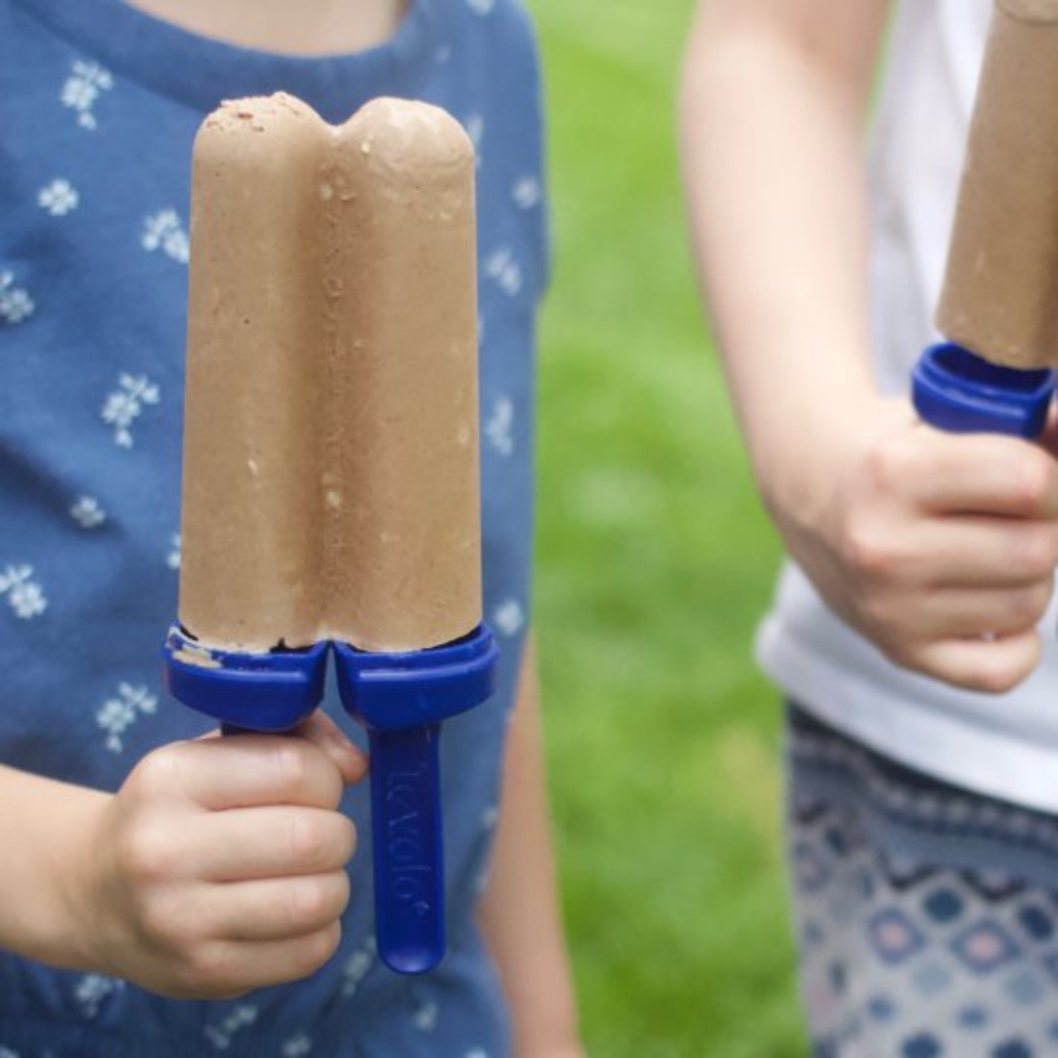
straight-line distance the blue popsicle holder near (395, 751) to pixel (939, 514): 6 inches
the blue popsicle holder near (395, 751) distance to camera: 30 inches
distance camera to pixel (75, 454): 32 inches
range pixel (360, 535) to pixel (755, 362): 9 inches
